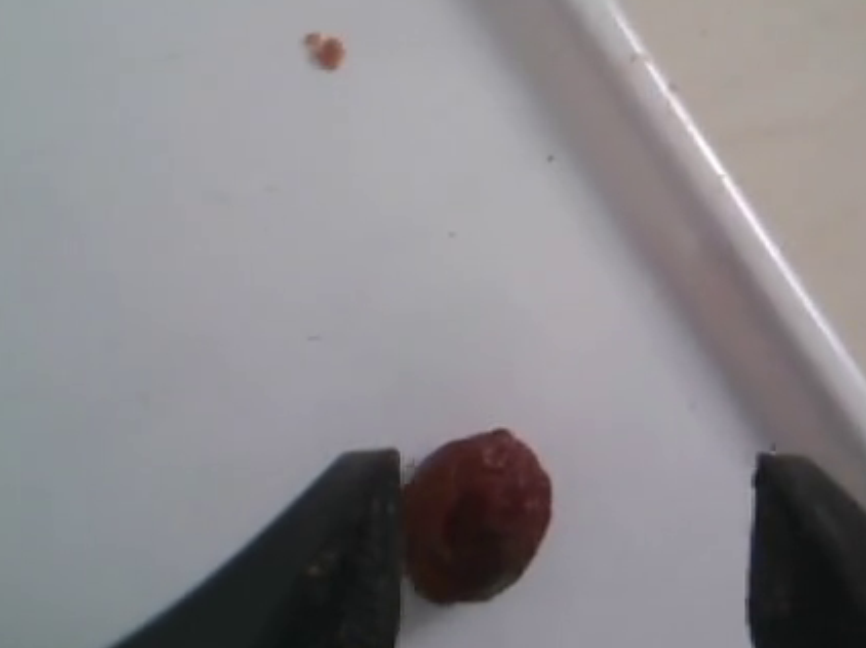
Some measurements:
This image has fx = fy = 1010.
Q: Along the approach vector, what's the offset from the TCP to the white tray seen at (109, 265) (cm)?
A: About 5.2 cm
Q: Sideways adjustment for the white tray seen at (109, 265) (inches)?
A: Left by 3.0 in
